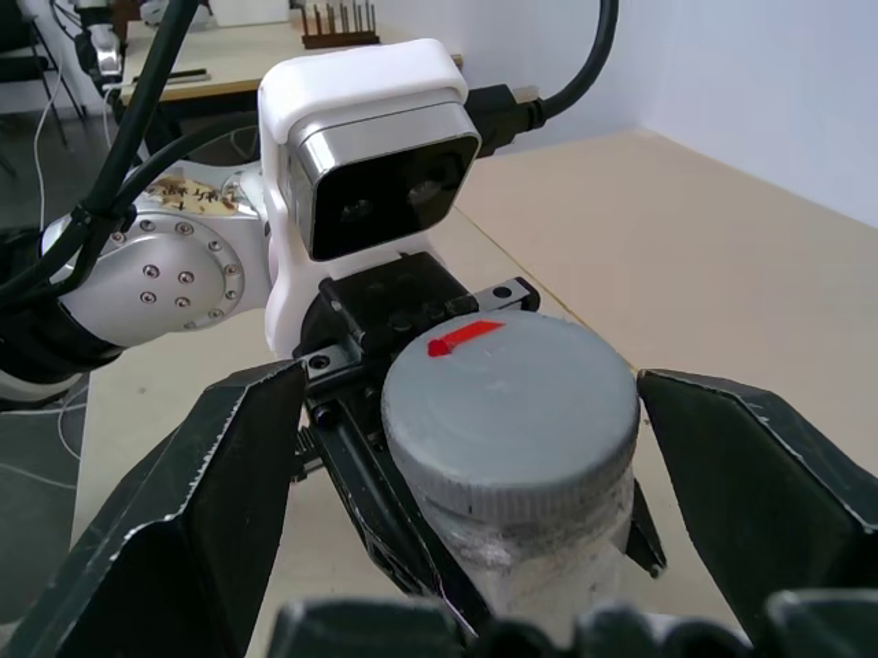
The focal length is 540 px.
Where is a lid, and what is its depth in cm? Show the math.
Pixel: (511, 400)
Opposite edges: (383, 417), (638, 417)
Size in the image = 638 - 383 = 255 px
True size ≈ 4.5 cm
Distance = focal length * true size / size in the image = 540 * 4.5 / 255 = 9.5 cm
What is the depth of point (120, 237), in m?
0.20
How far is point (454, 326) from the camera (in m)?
0.12
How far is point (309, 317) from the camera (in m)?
0.16
